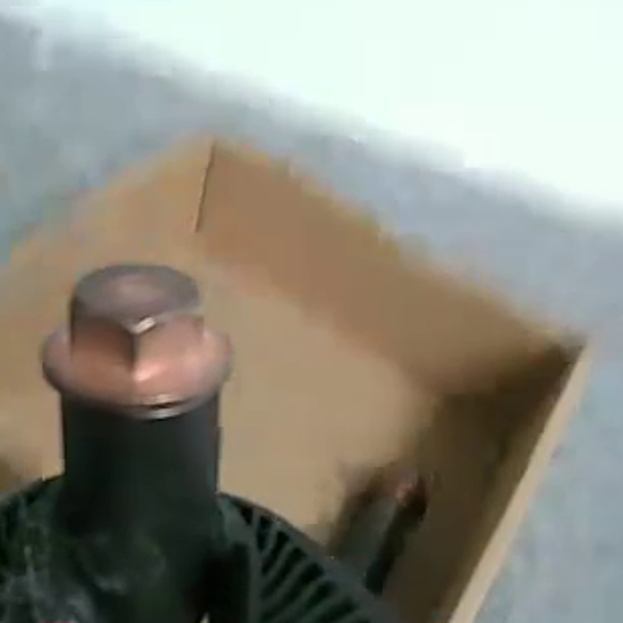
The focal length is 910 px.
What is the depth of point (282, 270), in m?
0.341
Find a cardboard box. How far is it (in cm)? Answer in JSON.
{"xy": [377, 359], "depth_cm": 33.8}
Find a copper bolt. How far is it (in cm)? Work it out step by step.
Position in the image: (134, 350)
Edge pixels: (136, 265), (136, 415)
Size in pixels = 415 - 265 = 150 px
Physical size ≈ 1.6 cm
Distance = focal length * physical size / size in pixels = 910 * 1.6 / 150 = 9.7 cm
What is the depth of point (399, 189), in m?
0.436
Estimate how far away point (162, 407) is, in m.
0.092
